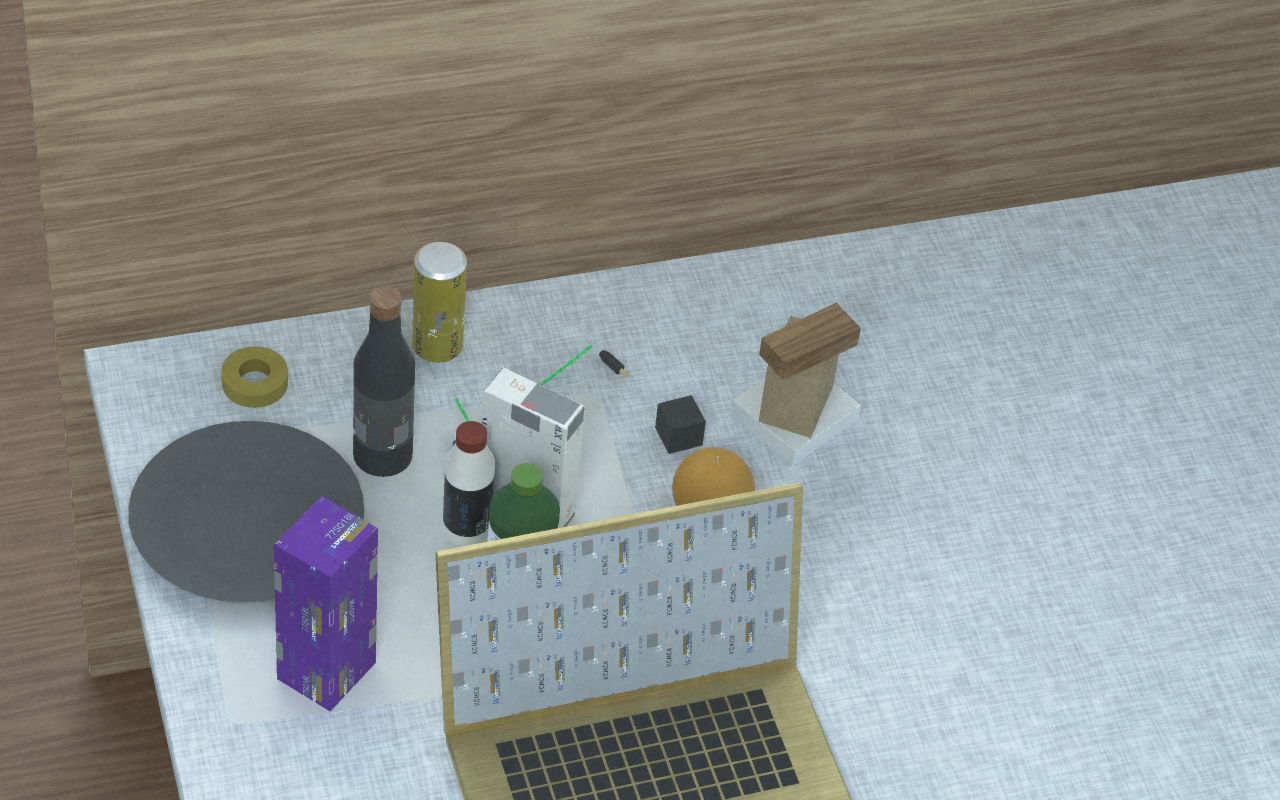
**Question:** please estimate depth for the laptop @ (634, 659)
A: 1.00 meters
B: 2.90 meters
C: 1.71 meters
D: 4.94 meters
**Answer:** B

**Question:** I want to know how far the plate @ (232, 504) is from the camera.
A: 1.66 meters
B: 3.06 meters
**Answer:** B

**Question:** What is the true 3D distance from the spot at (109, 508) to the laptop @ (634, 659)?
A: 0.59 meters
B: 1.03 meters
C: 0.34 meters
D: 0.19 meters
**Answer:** B

